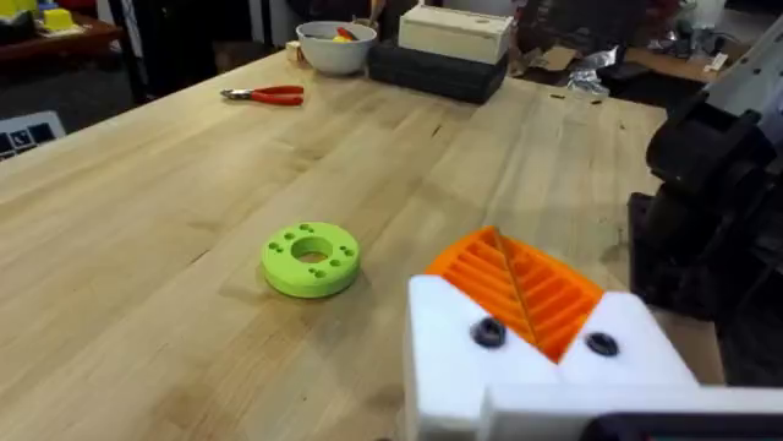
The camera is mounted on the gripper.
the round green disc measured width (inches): 3.3
